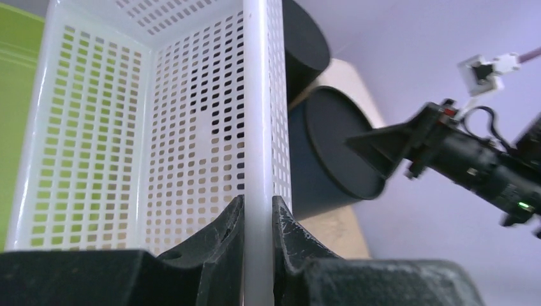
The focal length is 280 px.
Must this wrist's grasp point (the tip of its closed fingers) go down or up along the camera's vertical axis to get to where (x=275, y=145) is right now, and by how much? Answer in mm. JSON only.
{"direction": "up", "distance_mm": 29}

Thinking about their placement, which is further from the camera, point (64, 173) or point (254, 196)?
point (64, 173)

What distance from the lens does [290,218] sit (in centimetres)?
10.6

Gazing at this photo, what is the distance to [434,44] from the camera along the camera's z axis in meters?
0.726

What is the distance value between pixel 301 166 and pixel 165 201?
27.2 cm

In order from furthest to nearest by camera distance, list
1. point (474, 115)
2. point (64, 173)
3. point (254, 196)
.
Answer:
1. point (474, 115)
2. point (64, 173)
3. point (254, 196)

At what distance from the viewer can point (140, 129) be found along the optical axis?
0.256 m

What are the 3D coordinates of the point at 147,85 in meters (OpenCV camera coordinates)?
(-0.123, -0.069, 0.266)

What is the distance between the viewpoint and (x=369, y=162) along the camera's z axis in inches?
14.05

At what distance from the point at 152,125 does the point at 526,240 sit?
816 mm

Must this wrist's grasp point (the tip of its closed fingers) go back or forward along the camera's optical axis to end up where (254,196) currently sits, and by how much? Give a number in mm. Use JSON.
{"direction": "back", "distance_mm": 21}

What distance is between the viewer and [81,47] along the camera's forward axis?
217mm

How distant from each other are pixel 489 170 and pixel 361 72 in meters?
0.651

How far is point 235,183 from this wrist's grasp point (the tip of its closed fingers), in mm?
61

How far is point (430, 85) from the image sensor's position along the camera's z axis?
739mm

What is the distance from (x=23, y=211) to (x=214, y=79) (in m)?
0.170

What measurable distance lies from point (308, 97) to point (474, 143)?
0.275 metres

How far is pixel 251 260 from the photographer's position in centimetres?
11.6

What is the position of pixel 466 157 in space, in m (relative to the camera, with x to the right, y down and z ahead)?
(0.215, 0.001, 0.304)

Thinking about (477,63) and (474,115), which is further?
(474,115)

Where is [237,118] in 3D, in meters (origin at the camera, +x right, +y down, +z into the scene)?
(-0.028, -0.029, 0.213)

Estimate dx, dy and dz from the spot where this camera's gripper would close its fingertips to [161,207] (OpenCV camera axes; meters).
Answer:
(-0.086, 0.019, 0.079)

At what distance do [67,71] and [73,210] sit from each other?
10.8cm

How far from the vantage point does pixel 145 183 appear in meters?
0.242

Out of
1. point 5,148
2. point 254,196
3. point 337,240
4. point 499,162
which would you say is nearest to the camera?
point 254,196

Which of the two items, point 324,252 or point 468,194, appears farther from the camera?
point 468,194

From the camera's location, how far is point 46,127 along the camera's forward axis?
0.664ft
